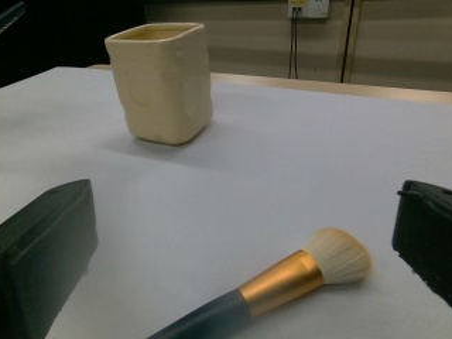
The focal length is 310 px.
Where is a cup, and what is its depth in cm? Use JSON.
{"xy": [161, 81], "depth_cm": 28.3}
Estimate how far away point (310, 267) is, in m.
0.172
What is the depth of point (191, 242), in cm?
21.5
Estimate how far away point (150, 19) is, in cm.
170.1
